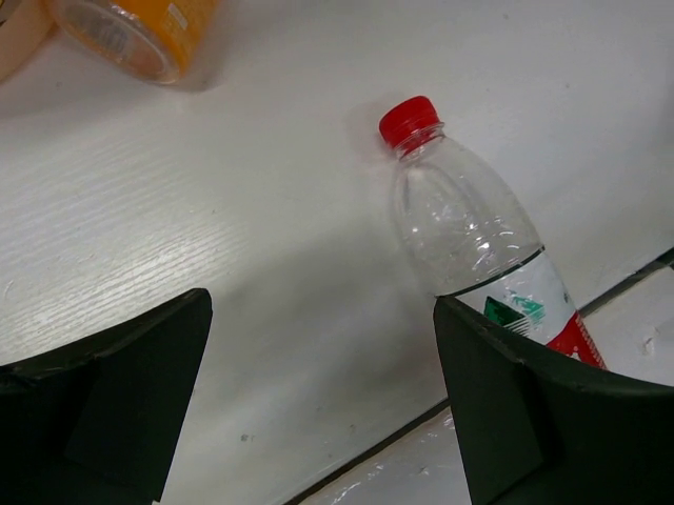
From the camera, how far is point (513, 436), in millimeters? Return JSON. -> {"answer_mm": 82}
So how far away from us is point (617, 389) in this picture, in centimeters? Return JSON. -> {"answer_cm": 6.2}
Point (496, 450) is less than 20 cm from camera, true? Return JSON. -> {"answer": true}
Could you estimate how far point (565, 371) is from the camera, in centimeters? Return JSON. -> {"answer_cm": 7.8}
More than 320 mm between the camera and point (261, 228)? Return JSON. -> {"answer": false}
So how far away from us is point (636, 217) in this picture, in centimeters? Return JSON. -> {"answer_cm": 28.6}
